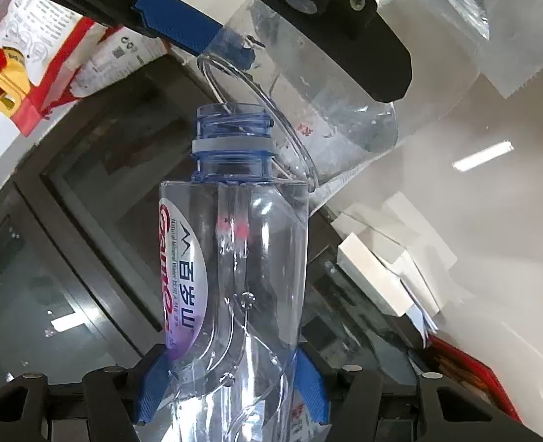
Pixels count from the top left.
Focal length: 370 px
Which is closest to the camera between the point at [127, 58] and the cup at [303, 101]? The cup at [303, 101] is the nearer one.
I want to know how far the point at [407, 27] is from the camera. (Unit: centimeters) The point at [407, 27] sits about 10.0 centimeters away.
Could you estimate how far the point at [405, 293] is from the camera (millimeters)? Depth: 556 millimeters.
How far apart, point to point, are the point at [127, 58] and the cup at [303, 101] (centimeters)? Straight line: 74.8 centimeters.
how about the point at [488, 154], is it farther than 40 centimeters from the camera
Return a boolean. False
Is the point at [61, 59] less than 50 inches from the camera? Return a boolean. True
